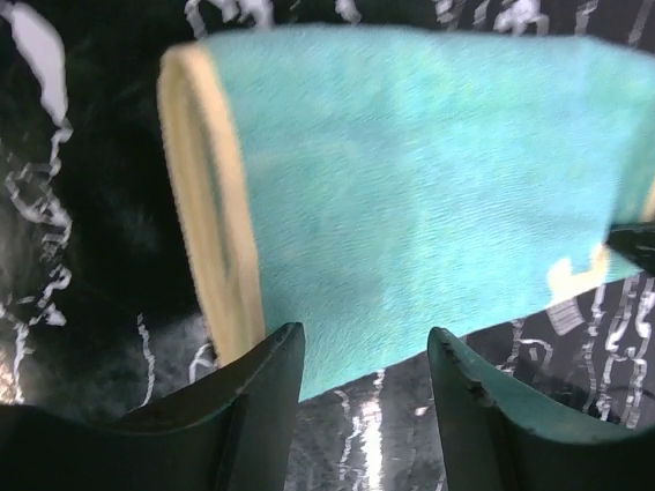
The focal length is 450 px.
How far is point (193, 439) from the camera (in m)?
0.060
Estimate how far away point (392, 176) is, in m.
0.161
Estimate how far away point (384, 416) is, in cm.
22.7
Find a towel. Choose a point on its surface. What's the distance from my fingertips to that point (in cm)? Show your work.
Where the fingertips would meet: pixel (365, 340), depth ~ 14.9 cm
Towel: pixel (384, 184), depth ~ 16.0 cm
Ahead = object depth - fingertip depth = 16.0 - 14.9 = 1.1 cm
Right of the fingertips ~ 0.6 cm
Down from the fingertips ~ -5.4 cm
Straight-line distance = sqrt(ahead**2 + right**2 + down**2) = sqrt(1.1**2 + 0.6**2 + (-5.4)**2) = 5.5 cm
